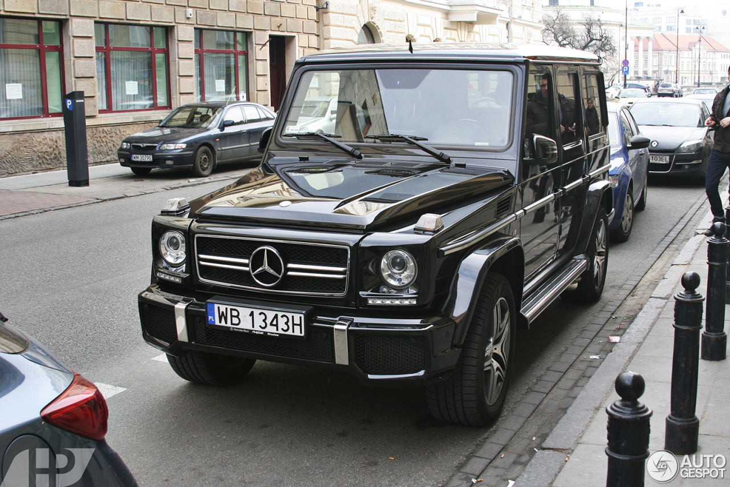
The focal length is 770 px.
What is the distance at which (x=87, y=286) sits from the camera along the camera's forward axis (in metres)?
7.25

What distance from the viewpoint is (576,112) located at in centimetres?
591

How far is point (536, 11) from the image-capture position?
46156mm

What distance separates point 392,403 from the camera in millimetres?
4480

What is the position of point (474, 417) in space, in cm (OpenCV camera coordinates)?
(56, 89, 393)

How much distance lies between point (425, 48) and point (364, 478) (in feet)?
9.29

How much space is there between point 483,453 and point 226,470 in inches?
50.0

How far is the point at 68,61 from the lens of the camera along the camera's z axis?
59.5 feet

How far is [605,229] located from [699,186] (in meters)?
9.37

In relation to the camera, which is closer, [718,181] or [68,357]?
[68,357]

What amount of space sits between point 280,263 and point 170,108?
1881 centimetres

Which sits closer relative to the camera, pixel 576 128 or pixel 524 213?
pixel 524 213

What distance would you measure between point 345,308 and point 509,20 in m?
41.3

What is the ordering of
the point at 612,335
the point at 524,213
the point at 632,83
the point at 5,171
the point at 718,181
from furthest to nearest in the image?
1. the point at 632,83
2. the point at 5,171
3. the point at 718,181
4. the point at 612,335
5. the point at 524,213

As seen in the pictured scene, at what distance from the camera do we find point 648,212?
11.8 metres

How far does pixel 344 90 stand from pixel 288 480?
2.60 m

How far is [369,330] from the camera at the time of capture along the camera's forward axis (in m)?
3.46

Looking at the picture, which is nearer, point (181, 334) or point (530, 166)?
point (181, 334)

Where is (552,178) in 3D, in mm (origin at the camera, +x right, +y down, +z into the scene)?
(1279, -439, 5223)

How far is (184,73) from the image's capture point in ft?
70.2

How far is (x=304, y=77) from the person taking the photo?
17.4ft

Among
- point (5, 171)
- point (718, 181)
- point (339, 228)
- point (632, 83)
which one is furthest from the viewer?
point (632, 83)

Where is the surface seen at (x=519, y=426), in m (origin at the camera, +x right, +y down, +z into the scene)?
(0.84, 0.99, 4.17)
